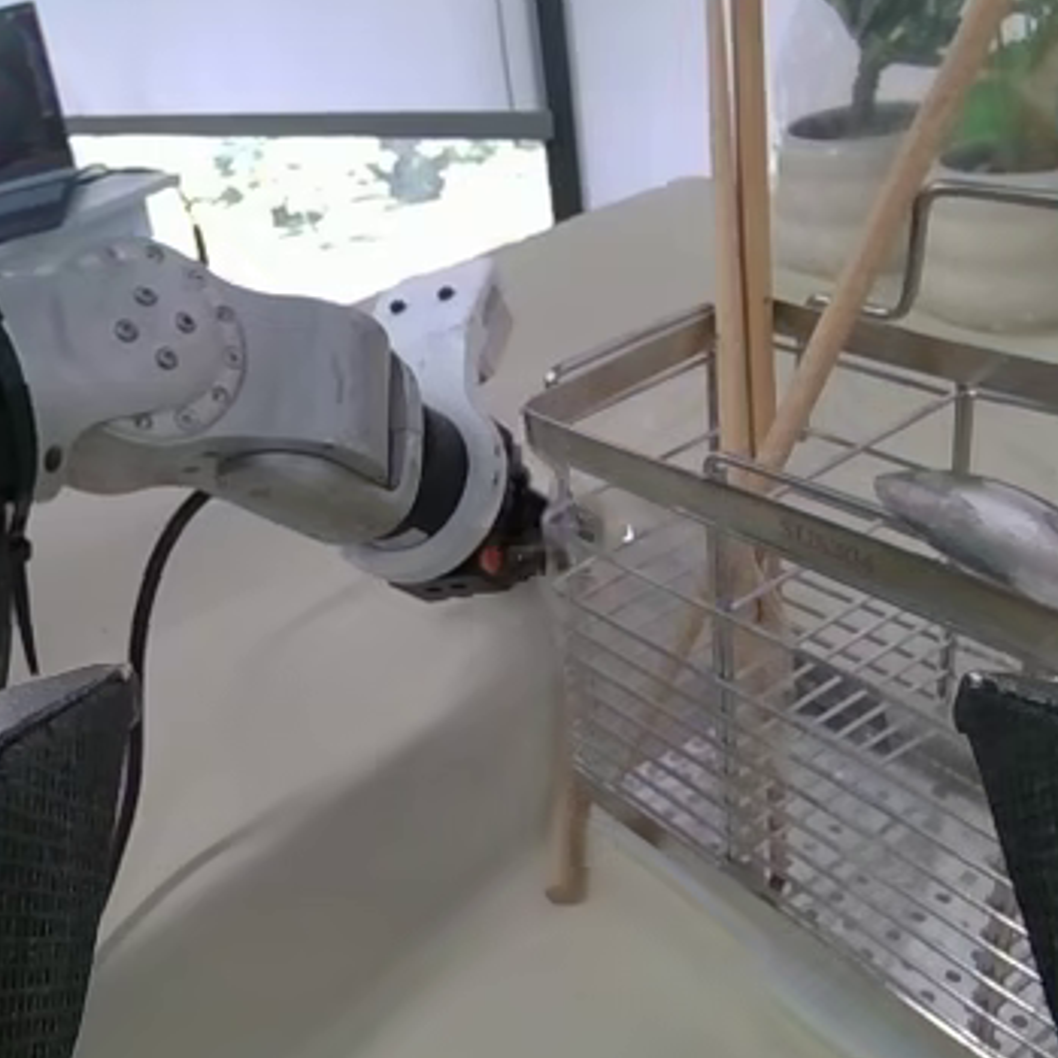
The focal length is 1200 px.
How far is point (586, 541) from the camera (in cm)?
30.7
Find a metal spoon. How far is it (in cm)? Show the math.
Pixel: (1014, 541)
Edges: (1002, 583), (1044, 499)
Span in pixels = sqrt((1044 - 1002)^2 + (583 - 499)^2) = 94 px
Actual span: about 1.6 cm
Depth = focal length * actual span / span in pixels = 1200 * 1.6 / 94 = 20.4 cm
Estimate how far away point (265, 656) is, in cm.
47.3
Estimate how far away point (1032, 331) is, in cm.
62.7
